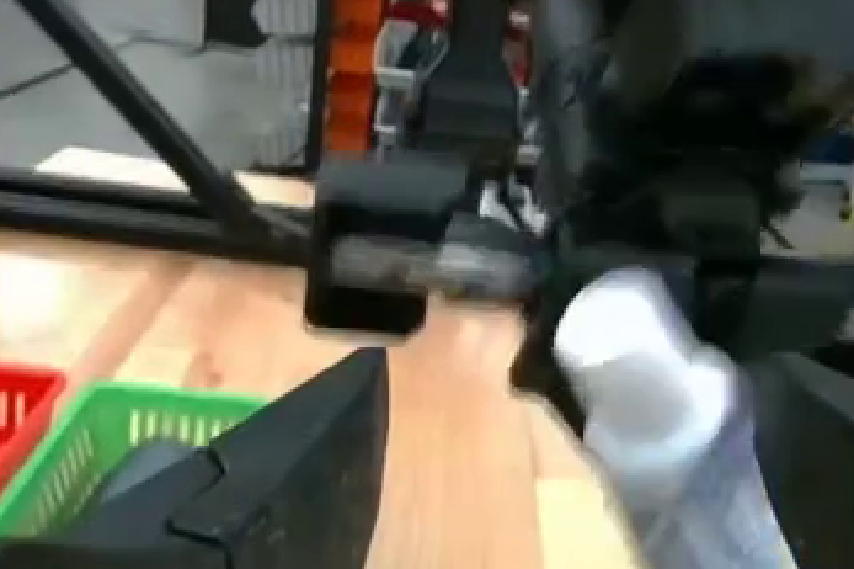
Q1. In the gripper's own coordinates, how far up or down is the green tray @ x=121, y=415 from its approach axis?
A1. down: 5.4 inches

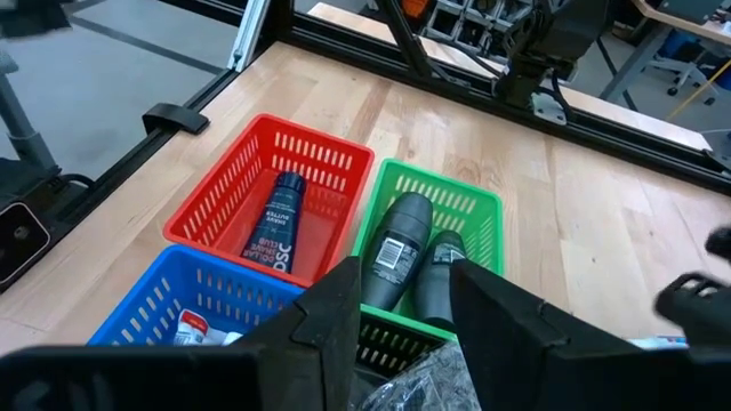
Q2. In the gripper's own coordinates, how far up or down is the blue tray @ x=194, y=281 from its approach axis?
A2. down: 3.0 inches

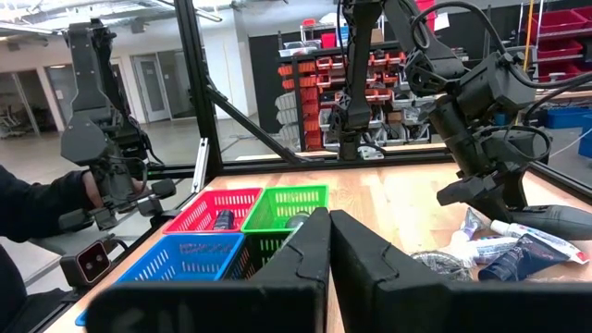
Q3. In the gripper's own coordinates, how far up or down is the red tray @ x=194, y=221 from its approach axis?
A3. down: 8.0 inches

